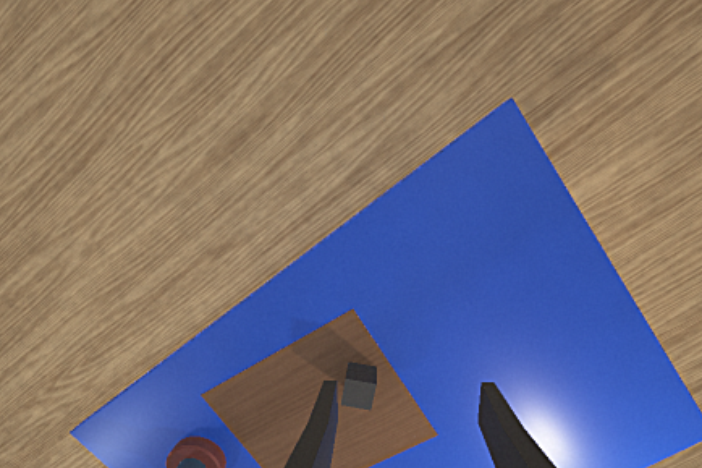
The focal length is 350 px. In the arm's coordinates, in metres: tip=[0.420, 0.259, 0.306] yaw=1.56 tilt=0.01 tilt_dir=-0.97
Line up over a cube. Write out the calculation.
Cube: pixel (359, 386)
Spot straight below the gripper: (391, 251)
Error right in the picture ~ -0.042 m
Error up in the picture ~ -0.177 m
Picture right, in the arm's axes = (cos(yaw), sin(yaw)) = (cos(1.56), sin(1.56)) = (0.011, 1.000)
Picture up, in the arm's axes = (-sin(yaw), cos(yaw)) = (-1.000, 0.011)
Move = error right * picture right + error up * picture up = -0.042 * (0.011, 1.000) + (-0.177) * (-1.000, 0.011) = (0.177, -0.044) m
New position = tip + move = (0.420, 0.259) + (0.177, -0.044) = (0.597, 0.215) m
Distance to move = sqrt(0.177**2 + (-0.044)**2) = 0.182 m
Lined up before the move (within 0.02 m)? 0.182 >= 0.02, so no
